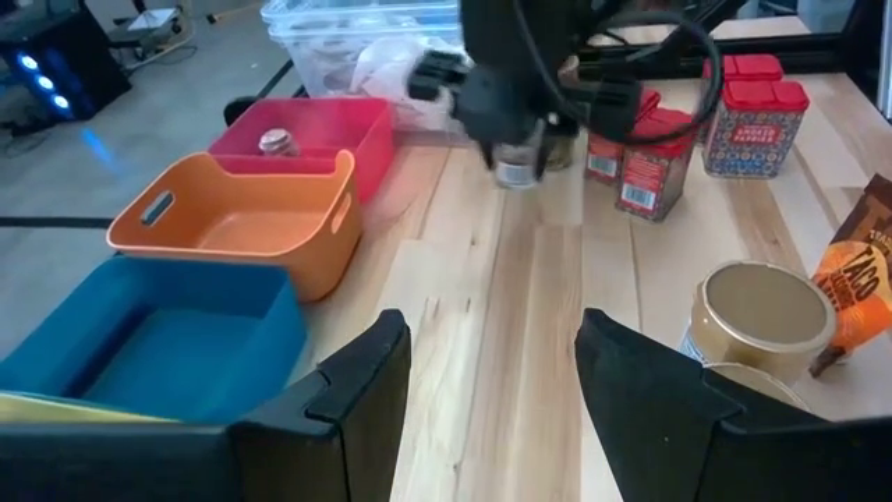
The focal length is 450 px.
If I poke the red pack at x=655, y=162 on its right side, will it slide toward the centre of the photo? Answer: yes
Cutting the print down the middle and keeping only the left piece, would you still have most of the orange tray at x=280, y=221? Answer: yes
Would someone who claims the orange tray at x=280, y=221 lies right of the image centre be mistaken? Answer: yes
